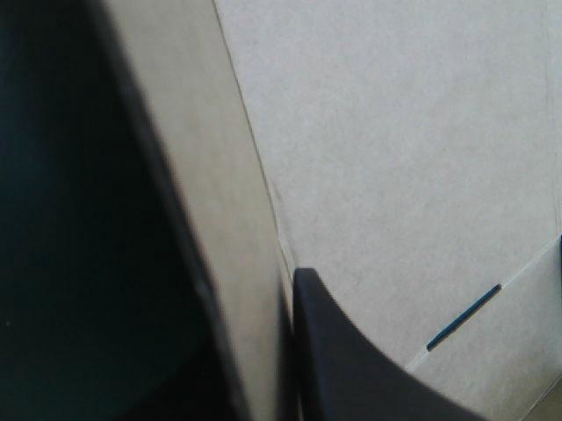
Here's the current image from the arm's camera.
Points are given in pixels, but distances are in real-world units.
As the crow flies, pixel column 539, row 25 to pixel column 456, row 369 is 17.8cm.
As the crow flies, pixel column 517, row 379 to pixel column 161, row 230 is 24.6cm.
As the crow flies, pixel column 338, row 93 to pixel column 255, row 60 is 3.5cm.
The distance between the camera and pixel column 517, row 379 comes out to 26.5cm.
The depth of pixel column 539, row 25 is 21.4cm.
